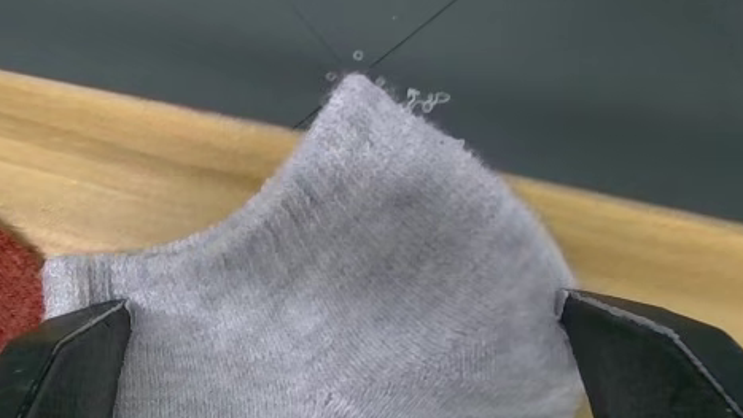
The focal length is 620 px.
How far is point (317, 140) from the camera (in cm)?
9.5
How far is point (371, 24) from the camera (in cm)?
74.5
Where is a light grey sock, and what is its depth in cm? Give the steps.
Position in the image: (350, 380)
Edge pixels: (126, 366), (566, 348)
Span in pixels = √((566 − 126)² + (366 − 348)²) = 440 px
Real span ≈ 7.1 cm
Depth = focal length × real span / span in pixels = 620 × 7.1 / 440 = 10.0 cm
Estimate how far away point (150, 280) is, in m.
0.100
